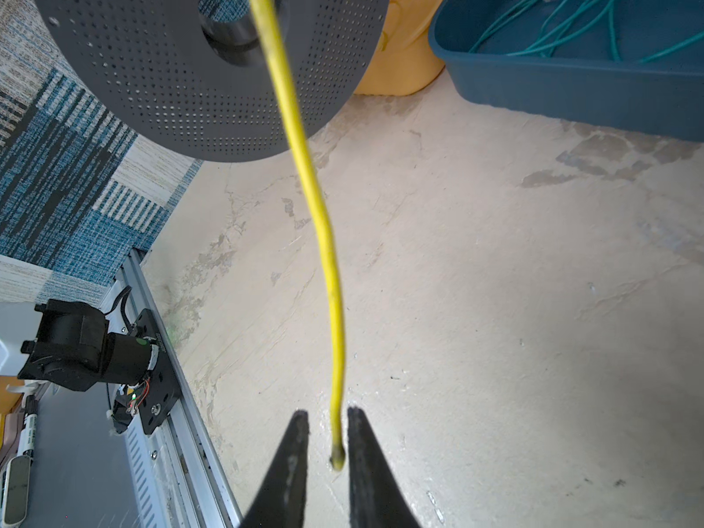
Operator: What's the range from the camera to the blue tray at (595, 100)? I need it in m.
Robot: The blue tray at (595, 100) sits about 0.208 m away.
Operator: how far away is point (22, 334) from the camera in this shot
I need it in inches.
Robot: Depth: 11.5 in.
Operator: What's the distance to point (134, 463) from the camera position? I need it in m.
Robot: Point (134, 463) sits about 0.369 m away.
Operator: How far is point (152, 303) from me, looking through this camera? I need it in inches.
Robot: 19.7 in from the camera.
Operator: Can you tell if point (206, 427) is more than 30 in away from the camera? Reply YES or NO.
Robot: NO
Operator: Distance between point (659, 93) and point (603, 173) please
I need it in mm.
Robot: Straight line: 54 mm.
